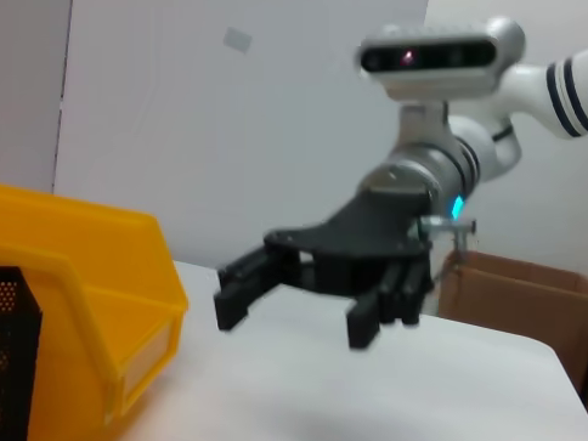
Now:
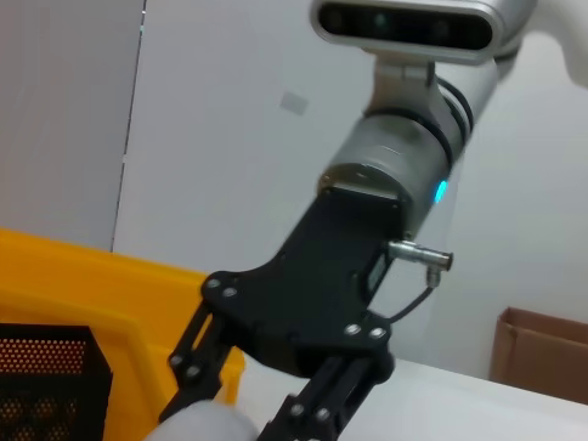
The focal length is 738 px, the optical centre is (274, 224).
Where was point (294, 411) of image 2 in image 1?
moved
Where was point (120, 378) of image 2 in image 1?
[51, 318]
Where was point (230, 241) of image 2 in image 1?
[175, 183]
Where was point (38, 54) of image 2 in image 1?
out of view
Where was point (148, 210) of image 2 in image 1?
[90, 152]
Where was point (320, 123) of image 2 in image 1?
[265, 60]
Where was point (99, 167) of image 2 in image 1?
[35, 106]
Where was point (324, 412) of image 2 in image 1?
moved
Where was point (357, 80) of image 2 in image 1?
[303, 15]
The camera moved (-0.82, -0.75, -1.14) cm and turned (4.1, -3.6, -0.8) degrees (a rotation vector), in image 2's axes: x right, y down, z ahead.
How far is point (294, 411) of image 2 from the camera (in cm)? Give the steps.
In image 1: it moved, so can't triangulate
Depth by eye ≈ 28.5 cm
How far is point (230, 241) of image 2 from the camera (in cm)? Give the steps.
In image 1: (175, 183)
Lens distortion: small
Without the rotation = (175, 183) rotated by (-4.1, 3.6, 0.8) degrees = (222, 235)
Shift in x = 222 - 230 = -8 px, too small to triangulate
Depth by eye ≈ 90.1 cm
